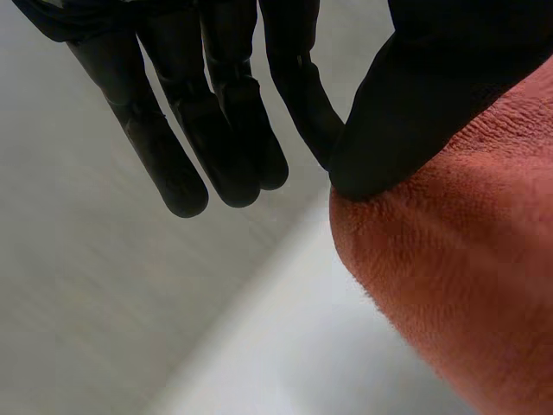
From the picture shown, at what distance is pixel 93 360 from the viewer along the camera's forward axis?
479mm

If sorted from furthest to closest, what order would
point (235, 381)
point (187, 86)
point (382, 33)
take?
point (382, 33), point (235, 381), point (187, 86)

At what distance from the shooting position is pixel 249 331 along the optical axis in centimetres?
52.7

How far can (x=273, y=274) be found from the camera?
589 millimetres

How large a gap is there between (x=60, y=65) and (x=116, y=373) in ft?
1.492

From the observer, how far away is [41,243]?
18.32 inches

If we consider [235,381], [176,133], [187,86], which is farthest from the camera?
[176,133]

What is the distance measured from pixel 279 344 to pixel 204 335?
166 mm

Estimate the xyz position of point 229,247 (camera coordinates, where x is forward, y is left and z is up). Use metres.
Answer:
(0.564, 0.079, -0.062)

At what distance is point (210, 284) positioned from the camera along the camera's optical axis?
1.796ft

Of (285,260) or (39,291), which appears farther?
(285,260)

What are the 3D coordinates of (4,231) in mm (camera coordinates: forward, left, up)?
(450, 365, -28)

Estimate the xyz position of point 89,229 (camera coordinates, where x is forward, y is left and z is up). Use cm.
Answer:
(48.8, 27.2, -2.8)

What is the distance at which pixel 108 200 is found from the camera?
50.0 centimetres

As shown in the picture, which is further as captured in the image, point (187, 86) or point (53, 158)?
point (53, 158)

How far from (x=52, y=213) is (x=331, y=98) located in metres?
0.511

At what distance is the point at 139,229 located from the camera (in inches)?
20.21

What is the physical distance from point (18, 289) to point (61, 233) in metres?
0.088

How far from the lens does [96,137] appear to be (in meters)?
0.500

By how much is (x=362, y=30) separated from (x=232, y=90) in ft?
2.203

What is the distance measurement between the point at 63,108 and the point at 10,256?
0.713ft

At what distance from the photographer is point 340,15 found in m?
0.679

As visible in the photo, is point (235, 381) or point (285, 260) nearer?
point (235, 381)
